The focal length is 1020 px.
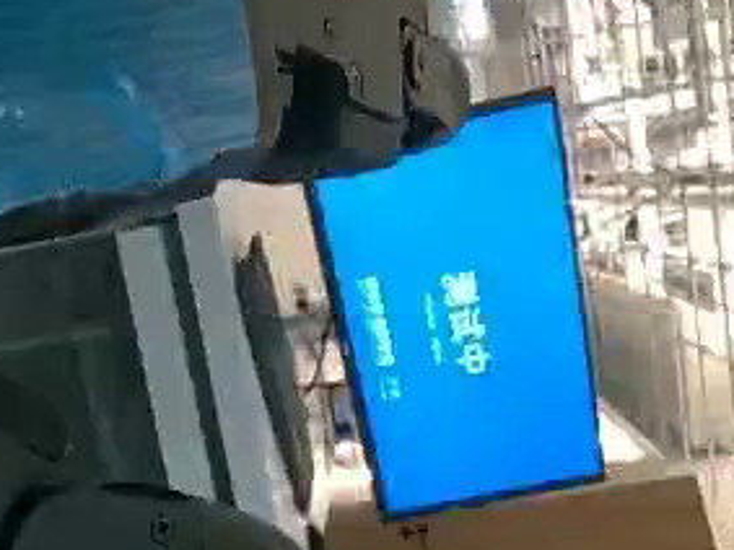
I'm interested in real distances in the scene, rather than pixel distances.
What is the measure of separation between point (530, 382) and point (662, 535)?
121.81 inches

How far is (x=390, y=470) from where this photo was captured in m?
1.577

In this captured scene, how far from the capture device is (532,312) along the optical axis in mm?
1520

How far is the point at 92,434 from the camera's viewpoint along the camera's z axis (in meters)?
1.582

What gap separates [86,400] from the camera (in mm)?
1564

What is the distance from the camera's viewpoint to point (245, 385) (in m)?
1.355

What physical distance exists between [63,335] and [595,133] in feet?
12.917

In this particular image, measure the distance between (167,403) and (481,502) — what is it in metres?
0.539

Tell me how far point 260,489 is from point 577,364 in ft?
1.679

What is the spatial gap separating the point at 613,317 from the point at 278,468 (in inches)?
150.33

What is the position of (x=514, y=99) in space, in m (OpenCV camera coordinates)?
(0.198, -0.234, 1.448)

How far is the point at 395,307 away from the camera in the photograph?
151.4cm

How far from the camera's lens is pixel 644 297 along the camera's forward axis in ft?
16.528

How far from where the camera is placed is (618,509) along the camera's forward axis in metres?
4.498

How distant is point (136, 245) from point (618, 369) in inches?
159.95

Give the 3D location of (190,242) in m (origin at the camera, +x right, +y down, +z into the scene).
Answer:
(-0.232, -0.040, 1.333)

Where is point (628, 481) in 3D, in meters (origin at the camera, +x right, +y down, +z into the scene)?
(1.219, 0.971, 4.771)

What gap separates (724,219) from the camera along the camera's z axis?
4.817m
